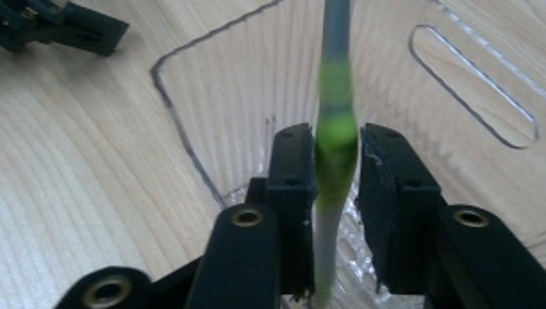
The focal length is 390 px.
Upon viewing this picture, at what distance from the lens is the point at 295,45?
15.1 centimetres

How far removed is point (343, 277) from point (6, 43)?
200 mm

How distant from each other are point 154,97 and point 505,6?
29.0 cm

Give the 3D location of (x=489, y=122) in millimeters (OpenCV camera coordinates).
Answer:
(72, -11, 124)

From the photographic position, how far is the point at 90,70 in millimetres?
250

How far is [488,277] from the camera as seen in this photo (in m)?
0.06

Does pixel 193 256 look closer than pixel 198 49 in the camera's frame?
No

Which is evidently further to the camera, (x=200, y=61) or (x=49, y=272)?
(x=49, y=272)

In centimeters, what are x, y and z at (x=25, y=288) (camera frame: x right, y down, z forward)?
(-11.2, 6.1, 18.5)

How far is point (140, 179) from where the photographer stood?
0.702 feet

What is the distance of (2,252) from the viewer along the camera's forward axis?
19.2cm

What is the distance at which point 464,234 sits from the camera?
64mm

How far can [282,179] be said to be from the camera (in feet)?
0.26

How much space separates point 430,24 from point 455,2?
0.727 ft

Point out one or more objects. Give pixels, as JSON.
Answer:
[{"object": "green band", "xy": [336, 118]}, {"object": "clear plastic container", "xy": [473, 97]}]

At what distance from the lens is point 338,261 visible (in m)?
0.19

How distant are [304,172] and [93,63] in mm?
220

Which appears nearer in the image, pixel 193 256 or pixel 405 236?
pixel 405 236
